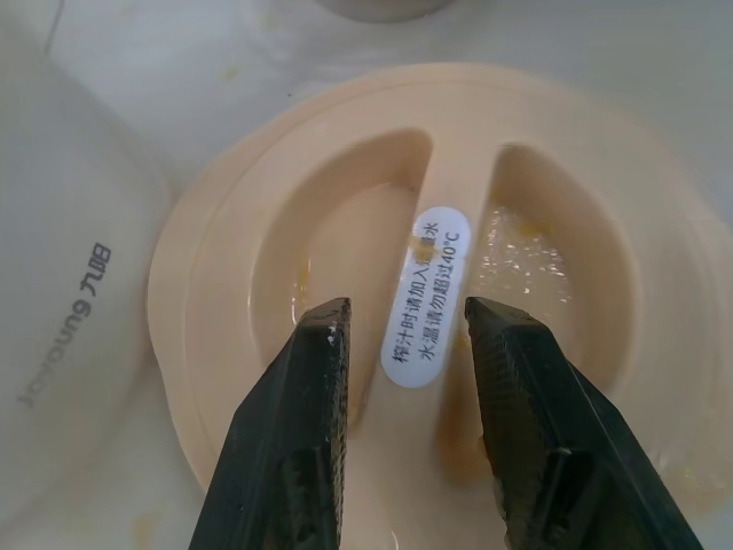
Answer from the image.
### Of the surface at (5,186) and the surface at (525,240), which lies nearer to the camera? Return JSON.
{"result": "surface at (5,186)"}

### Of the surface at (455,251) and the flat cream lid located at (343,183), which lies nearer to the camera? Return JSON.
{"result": "surface at (455,251)"}

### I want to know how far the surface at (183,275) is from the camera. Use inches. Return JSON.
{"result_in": 4.2}

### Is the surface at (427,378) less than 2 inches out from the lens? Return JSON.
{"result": false}

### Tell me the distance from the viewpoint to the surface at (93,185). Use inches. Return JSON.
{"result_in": 4.1}

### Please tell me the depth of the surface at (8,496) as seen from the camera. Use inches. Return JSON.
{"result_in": 3.9}

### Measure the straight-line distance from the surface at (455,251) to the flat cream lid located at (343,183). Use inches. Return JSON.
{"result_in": 1.5}

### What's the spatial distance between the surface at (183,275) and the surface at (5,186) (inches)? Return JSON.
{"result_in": 1.5}

